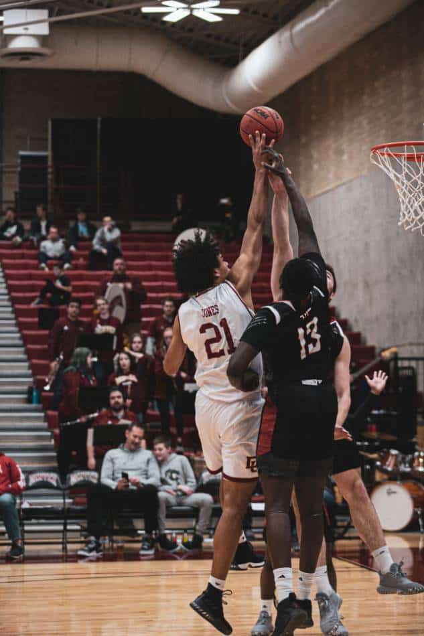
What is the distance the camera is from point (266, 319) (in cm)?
454

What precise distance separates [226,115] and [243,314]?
17.9 m

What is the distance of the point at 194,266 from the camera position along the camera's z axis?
499 centimetres

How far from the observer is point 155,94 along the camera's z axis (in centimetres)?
2305

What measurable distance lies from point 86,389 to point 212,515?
7.16 feet

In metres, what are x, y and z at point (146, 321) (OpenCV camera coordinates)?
(-1.01, 0.06, 15.27)

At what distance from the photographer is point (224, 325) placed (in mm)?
4949

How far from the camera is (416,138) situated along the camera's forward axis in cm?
1215

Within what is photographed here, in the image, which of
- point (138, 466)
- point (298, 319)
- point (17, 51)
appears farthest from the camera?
point (17, 51)

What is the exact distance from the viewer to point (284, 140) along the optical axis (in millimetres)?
18656

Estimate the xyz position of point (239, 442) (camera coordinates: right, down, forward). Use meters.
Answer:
(0.13, 0.61, 4.88)

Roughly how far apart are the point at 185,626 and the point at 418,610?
1.51m

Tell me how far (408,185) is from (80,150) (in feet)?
49.8

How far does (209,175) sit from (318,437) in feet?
57.6

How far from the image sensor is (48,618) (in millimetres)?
6055

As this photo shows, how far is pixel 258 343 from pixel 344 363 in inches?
43.3

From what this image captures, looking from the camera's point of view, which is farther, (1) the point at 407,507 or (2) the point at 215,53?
(2) the point at 215,53

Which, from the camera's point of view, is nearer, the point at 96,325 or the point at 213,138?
the point at 96,325

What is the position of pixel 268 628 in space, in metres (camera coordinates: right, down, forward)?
(0.30, 1.62, 5.16)

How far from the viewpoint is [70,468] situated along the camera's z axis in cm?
1135

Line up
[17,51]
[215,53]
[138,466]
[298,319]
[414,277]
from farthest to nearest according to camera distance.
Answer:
[215,53] → [17,51] → [414,277] → [138,466] → [298,319]

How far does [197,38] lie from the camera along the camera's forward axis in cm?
1914
